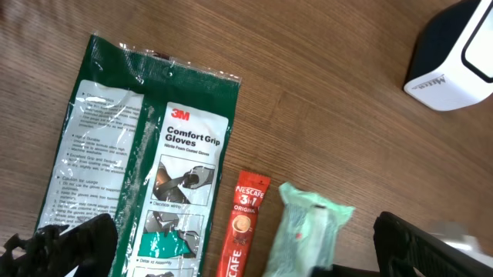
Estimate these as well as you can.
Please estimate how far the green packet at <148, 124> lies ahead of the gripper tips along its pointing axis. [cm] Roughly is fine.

Roughly 13 centimetres.

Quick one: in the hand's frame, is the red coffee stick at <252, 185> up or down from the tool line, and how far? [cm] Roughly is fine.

Go 8 centimetres down.

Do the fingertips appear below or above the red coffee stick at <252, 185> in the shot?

In the shot, the fingertips are below the red coffee stick at <252, 185>.

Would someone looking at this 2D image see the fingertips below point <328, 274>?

No.

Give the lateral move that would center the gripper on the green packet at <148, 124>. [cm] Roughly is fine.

8 centimetres left, more or less.

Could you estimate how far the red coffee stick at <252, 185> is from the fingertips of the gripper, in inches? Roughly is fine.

My estimate: 6 inches.

